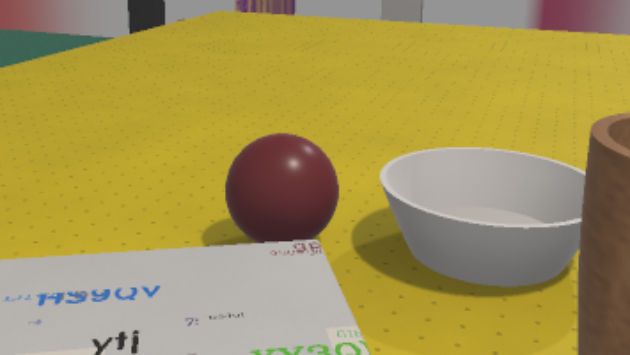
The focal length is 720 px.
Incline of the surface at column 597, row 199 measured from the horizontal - 89°
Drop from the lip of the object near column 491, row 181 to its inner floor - 2.2 centimetres
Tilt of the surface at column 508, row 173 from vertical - 23°
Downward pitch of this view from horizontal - 20°
